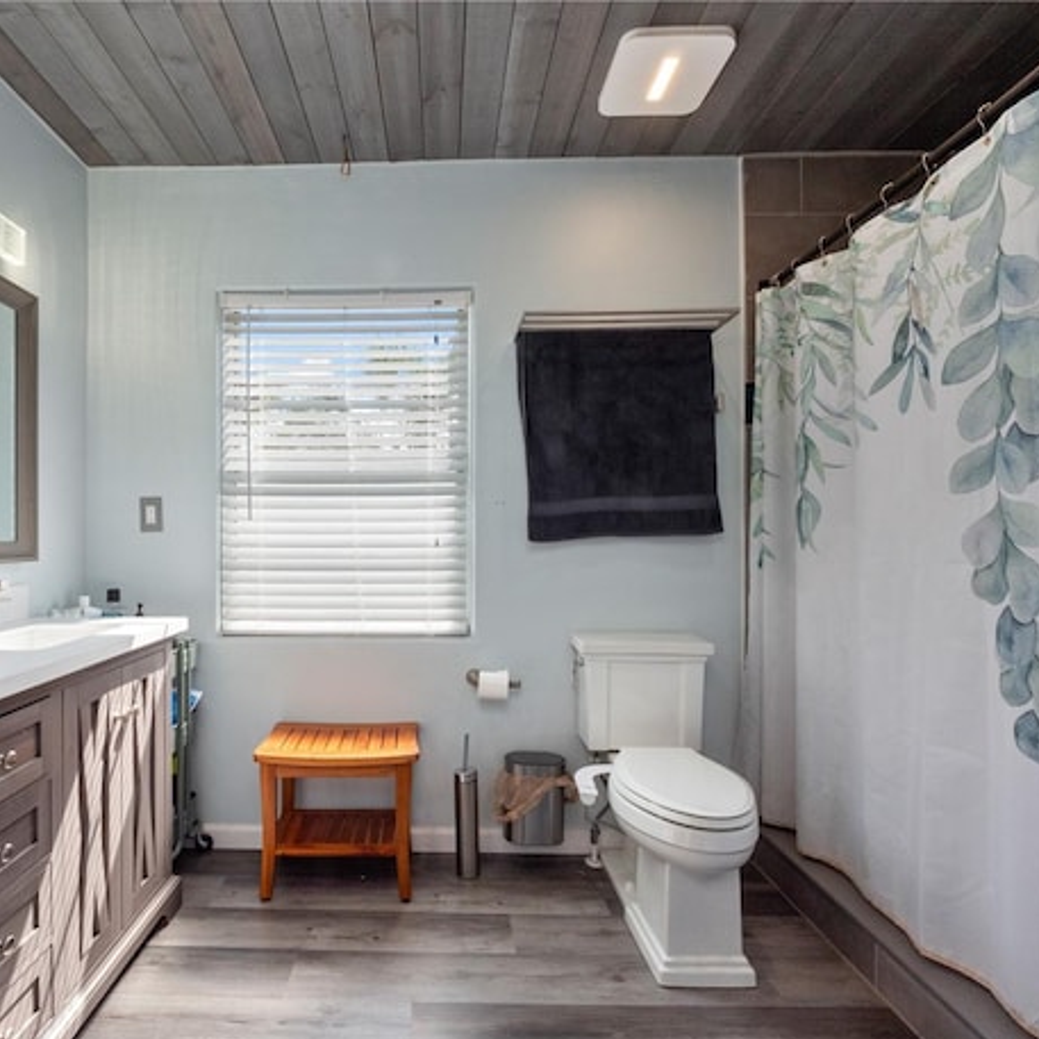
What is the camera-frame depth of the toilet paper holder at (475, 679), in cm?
234.4
